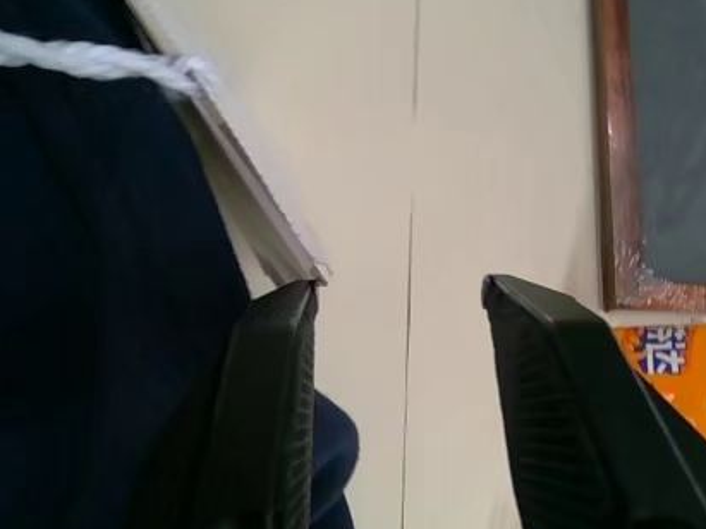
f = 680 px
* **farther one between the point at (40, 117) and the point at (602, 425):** point at (40, 117)
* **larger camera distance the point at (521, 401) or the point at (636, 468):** point at (521, 401)
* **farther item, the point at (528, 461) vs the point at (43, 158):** point at (43, 158)
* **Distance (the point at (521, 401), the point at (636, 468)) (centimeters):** 2.4
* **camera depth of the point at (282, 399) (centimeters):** 6.8
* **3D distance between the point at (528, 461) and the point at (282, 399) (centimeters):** 3.3
